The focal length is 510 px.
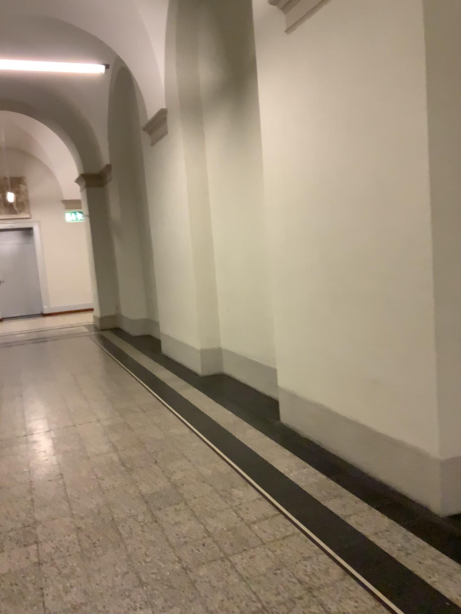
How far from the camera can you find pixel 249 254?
16.3ft

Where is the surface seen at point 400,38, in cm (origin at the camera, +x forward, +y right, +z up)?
(250, 84, 128)

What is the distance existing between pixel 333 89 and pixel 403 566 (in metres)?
2.52

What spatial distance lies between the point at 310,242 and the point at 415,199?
1.01 m

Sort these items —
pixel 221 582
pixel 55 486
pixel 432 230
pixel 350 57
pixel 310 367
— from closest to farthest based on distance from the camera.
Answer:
1. pixel 221 582
2. pixel 432 230
3. pixel 350 57
4. pixel 55 486
5. pixel 310 367

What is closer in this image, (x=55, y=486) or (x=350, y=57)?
(x=350, y=57)

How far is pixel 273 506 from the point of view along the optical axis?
9.10 feet

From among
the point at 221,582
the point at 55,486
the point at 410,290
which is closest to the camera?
the point at 221,582

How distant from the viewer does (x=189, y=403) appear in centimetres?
473

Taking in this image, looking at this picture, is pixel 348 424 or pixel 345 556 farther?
pixel 348 424

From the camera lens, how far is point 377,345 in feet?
9.53

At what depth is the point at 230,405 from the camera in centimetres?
459

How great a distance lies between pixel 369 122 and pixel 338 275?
0.91 m

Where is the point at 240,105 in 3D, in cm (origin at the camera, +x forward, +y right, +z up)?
(465, 10, 177)

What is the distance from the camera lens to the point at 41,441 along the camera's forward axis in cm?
403

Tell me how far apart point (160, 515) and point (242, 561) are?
0.62 meters

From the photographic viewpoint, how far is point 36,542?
102 inches

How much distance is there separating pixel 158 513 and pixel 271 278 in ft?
6.43

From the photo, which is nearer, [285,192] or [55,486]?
[55,486]

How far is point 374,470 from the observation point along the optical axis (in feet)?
9.90

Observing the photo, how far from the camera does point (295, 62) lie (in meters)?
3.34

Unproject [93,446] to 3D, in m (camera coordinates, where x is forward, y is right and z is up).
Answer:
(3.84, -1.02, -1.09)

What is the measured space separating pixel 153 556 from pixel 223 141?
12.2 ft
